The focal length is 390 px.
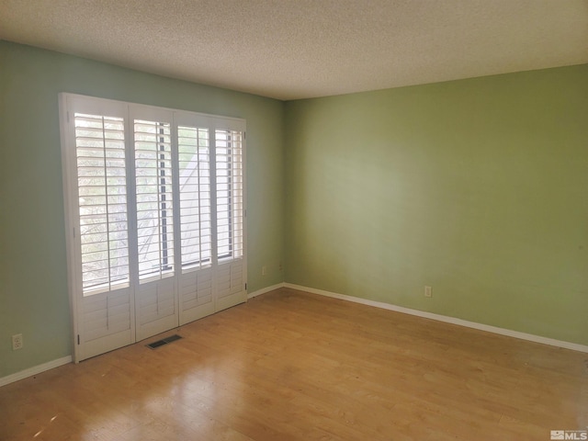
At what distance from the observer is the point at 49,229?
10.2 ft

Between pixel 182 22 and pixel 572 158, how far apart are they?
3430 millimetres

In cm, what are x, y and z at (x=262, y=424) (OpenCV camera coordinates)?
(-20, 129, 245)

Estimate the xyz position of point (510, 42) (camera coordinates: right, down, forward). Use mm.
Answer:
(1585, -1302, 2836)

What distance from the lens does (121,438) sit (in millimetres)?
2320

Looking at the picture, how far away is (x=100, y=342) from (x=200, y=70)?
2.63 metres

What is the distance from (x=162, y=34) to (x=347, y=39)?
4.29 ft

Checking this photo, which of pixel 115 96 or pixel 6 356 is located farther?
pixel 115 96

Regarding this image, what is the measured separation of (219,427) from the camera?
2.42 m

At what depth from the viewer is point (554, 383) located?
295 cm

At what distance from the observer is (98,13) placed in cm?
235

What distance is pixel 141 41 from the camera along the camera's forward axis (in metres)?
2.85

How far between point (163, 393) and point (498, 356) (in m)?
2.81

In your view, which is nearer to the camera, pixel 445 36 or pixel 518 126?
pixel 445 36

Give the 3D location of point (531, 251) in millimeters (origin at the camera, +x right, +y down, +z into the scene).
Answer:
(2269, 294, 3699)

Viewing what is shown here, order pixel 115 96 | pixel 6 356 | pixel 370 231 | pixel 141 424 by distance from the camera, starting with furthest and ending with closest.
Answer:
1. pixel 370 231
2. pixel 115 96
3. pixel 6 356
4. pixel 141 424

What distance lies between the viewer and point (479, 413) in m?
2.57

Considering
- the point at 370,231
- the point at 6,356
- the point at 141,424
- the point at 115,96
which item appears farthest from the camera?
the point at 370,231

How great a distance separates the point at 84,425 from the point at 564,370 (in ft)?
11.8

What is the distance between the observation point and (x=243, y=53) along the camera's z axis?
3.13m

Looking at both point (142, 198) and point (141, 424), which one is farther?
point (142, 198)

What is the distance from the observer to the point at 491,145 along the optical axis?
3.83 m

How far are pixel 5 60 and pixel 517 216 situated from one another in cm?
450
